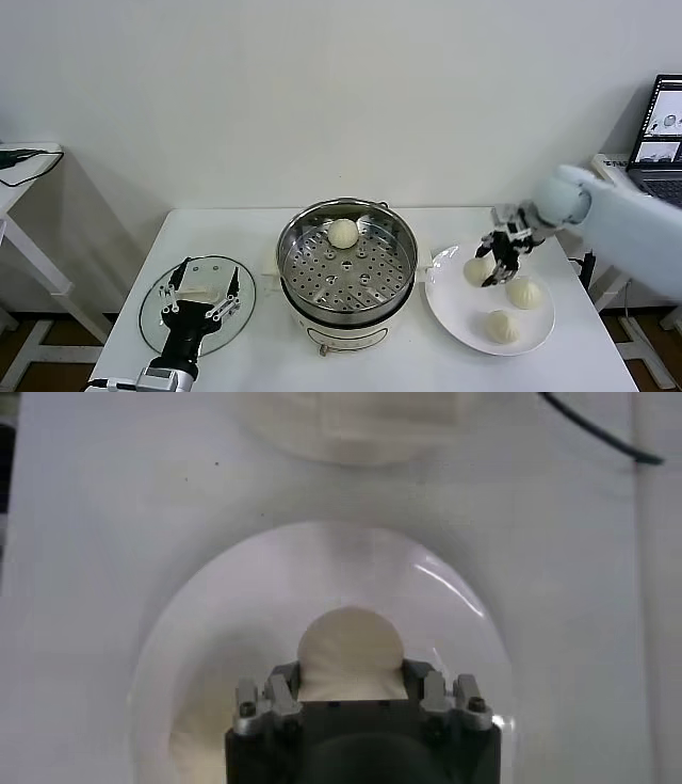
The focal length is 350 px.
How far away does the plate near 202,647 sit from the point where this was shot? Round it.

approx. 11 inches

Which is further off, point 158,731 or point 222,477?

point 222,477

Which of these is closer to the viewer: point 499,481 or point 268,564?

point 268,564

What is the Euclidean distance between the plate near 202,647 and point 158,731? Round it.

approx. 3 inches

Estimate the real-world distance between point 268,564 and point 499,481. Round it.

approx. 10 inches

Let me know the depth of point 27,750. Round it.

approx. 11 inches

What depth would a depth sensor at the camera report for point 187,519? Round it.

approx. 12 inches

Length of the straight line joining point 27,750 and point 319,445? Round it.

approx. 14 inches

